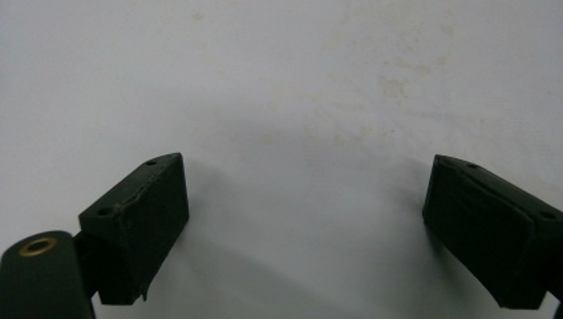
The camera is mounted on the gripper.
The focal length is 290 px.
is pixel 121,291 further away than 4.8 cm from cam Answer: Yep.
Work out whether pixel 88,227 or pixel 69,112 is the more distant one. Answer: pixel 69,112
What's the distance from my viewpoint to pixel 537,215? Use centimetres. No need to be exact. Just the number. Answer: 6
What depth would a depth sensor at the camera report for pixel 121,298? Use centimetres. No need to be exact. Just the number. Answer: 7
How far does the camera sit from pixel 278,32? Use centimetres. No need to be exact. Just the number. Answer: 15
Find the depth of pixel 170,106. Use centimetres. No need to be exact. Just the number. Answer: 13
